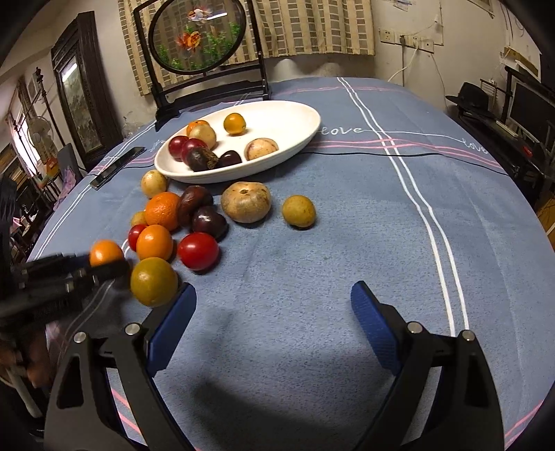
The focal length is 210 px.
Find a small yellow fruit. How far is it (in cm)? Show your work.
Pixel: (297, 209)
Edge pixels: (281, 211), (315, 211)
Size in pixels = 315 - 281 = 34 px
True size ≈ 2.7 cm
Distance from the camera = focal length · true size / size in pixels = 210 · 2.7 / 34 = 16.7 cm
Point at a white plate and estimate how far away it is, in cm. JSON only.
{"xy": [288, 122], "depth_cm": 32.2}
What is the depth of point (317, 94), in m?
0.438
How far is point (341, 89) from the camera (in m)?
0.444
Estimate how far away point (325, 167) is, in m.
0.230
